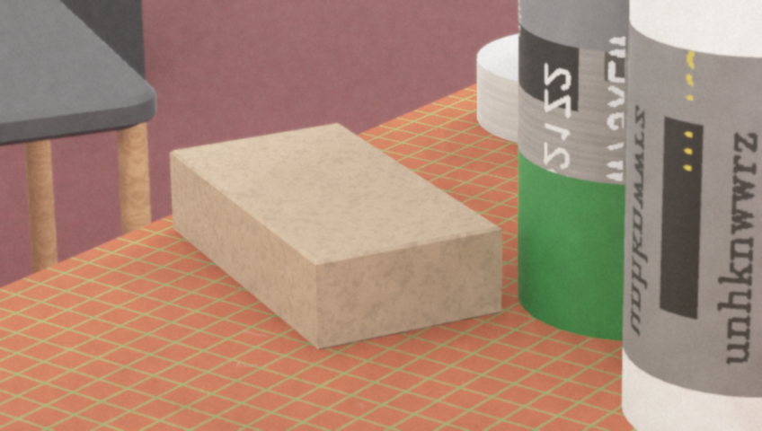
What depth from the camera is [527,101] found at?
617 millimetres

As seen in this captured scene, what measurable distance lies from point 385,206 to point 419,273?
2.8 cm

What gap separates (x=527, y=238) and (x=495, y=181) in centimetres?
9.8

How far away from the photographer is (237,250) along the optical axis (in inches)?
25.66

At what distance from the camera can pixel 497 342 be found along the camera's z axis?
0.618m

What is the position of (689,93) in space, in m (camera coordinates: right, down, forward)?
(0.064, -0.025, 0.533)

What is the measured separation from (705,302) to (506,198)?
17.3cm

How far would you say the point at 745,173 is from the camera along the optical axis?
53.3 cm

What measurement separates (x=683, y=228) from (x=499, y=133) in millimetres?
224

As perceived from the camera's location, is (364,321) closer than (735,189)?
No

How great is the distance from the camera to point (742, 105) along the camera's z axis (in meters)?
0.528

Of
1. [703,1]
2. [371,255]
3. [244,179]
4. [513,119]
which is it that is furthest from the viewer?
[513,119]

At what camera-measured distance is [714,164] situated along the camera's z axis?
53.5cm

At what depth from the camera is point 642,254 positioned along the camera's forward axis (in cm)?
55.6

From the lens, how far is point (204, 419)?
1.901ft

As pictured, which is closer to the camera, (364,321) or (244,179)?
(364,321)

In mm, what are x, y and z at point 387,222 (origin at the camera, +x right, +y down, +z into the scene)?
(2, 2, 631)
